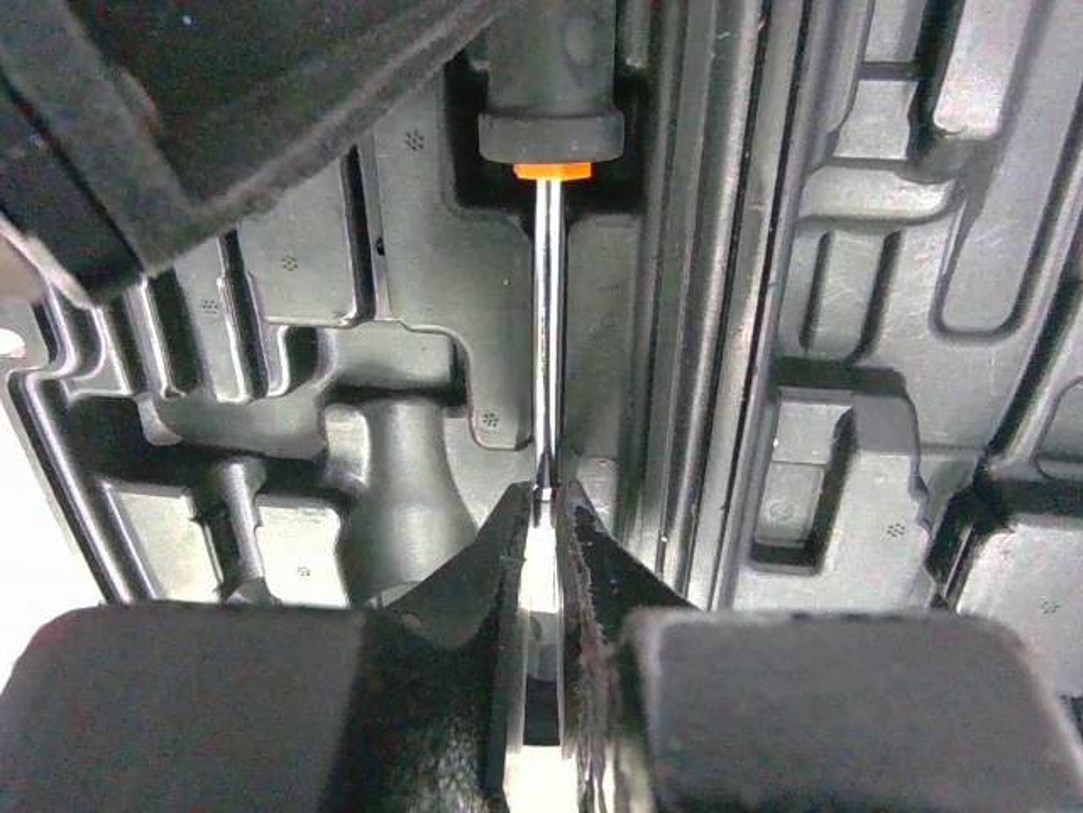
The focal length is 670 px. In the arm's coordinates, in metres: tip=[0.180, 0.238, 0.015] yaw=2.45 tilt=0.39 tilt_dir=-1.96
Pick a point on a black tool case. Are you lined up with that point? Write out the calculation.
Black tool case: pixel (824, 390)
Where the gripper would land: (545, 493)
Error right in the image ≈ 0.054 m
Error up in the image ≈ 0.030 m
Image right, in the arm's axes = (cos(yaw), sin(yaw)) = (cos(2.45), sin(2.45)) = (-0.770, 0.638)
Image up, in the arm's axes = (-sin(yaw), cos(yaw)) = (-0.638, -0.770)
Move = error right × image right + error up × image up = 0.054 × (-0.770, 0.638) + 0.030 × (-0.638, -0.770) = (-0.061, 0.011) m
Goal = tip + move = (0.180, 0.238) + (-0.061, 0.011) = (0.119, 0.249) m
Length of the move = √((-0.061)² + 0.011²) = 0.062 m
Lined up (within 0.02 m)? 0.062 ≥ 0.02, so no
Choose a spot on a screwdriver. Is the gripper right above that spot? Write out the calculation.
Screwdriver: pixel (550, 122)
Where the gripper would land: (545, 493)
Error right in the image ≈ 0.002 m
Error up in the image ≈ 0.079 m
Image right, in the arm's axes = (cos(yaw), sin(yaw)) = (cos(2.45), sin(2.45)) = (-0.770, 0.638)
Image up, in the arm's axes = (-sin(yaw), cos(yaw)) = (-0.638, -0.770)
Move = error right × image right + error up × image up = 0.002 × (-0.770, 0.638) + 0.079 × (-0.638, -0.770) = (-0.052, -0.060) m
Goal = tip + move = (0.180, 0.238) + (-0.052, -0.060) = (0.128, 0.178) m
Length of the move = √((-0.052)² + (-0.060)²) = 0.079 m
Lined up (within 0.02 m)? 0.079 ≥ 0.02, so no
